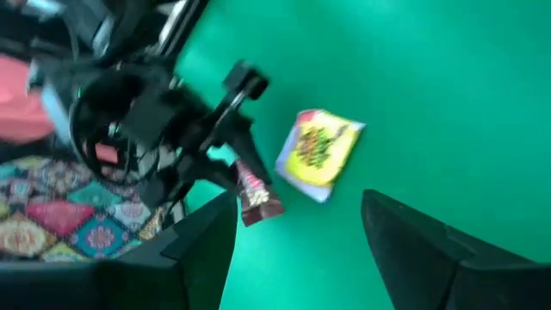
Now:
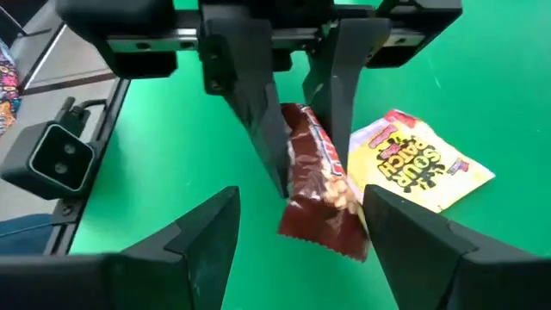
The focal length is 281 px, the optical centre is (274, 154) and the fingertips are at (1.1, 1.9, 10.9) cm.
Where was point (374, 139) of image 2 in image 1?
[294, 142]
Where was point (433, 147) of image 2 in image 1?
[324, 127]
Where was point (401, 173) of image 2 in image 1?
[313, 157]
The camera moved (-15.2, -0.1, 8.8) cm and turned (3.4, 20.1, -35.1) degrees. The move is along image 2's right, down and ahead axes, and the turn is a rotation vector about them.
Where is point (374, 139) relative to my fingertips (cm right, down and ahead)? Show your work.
Match in image 1: (294, 142)
Lens distortion: small
Corrected for the turn = (294, 142) rotated by (-3.4, -20.1, 35.1) degrees = (198, 142)
Shift in x = 198 - 374 = -176 px
Pixels from centre = 198 - 274 = -76 px
Depth = (focal length * move right - pixels from centre * move ahead) / shift = (281 * (-15.2) - (-76) * 8.8) / (-176) = (-4271.2 - (-668.8)) / (-176) = -3602.4 / (-176) = 20.5 cm
Right of the camera = (x - centre x) * depth / focal length = (374 - 274) * 20.5 / 281 = 7.3 cm
Down from the camera = (y - centre y) * depth / focal length = (139 - 154) * 20.5 / 281 = -1.1 cm
Offset = (right, down, depth) - fingertips = (7.3, -1.1, 20.5) - (1.1, 1.9, 10.9) = (6.2, -3.0, 9.6) cm
Is that point where the fingertips would close? no
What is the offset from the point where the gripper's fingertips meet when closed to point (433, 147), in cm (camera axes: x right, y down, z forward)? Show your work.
Match in image 1: (324, 127)
Lens distortion: small
Corrected for the turn = (324, 127) rotated by (-3.4, -20.1, 35.1) degrees = (232, 147)
Shift in x = 232 - 433 = -201 px
Pixels from centre = 232 - 274 = -42 px
Depth = (focal length * move right - pixels from centre * move ahead) / shift = (281 * (-15.2) - (-42) * 8.8) / (-201) = (-4271.2 - (-369.6)) / (-201) = -3901.6 / (-201) = 19.4 cm
Right of the camera = (x - centre x) * depth / focal length = (433 - 274) * 19.4 / 281 = 11.0 cm
Down from the camera = (y - centre y) * depth / focal length = (147 - 154) * 19.4 / 281 = -0.5 cm
Offset = (right, down, depth) - fingertips = (11.0, -0.5, 19.4) - (1.1, 1.9, 10.9) = (9.9, -2.4, 8.5) cm
Is that point where the fingertips would close? no
